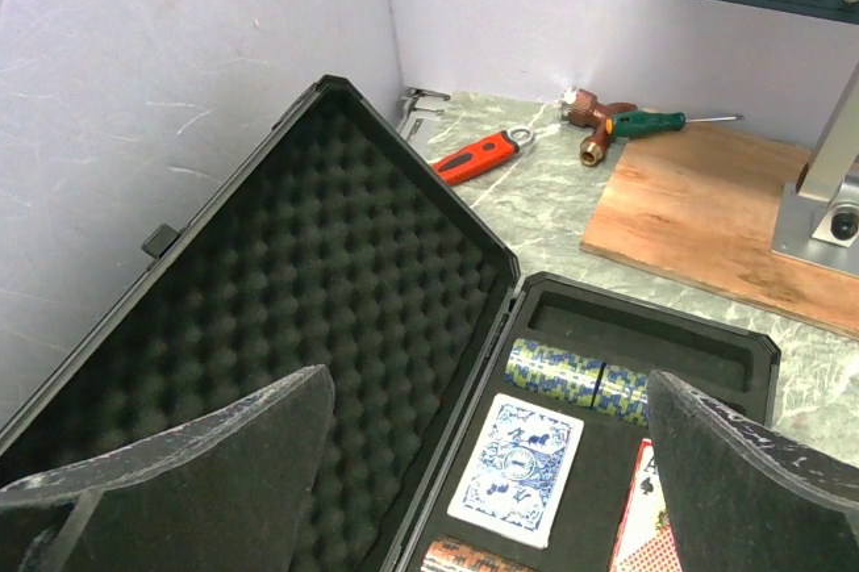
- the blue-backed card deck at pixel (517,470) breadth: 0.065 metres
- camera-to-blue-backed card deck at pixel (517,470) distance: 0.380 metres
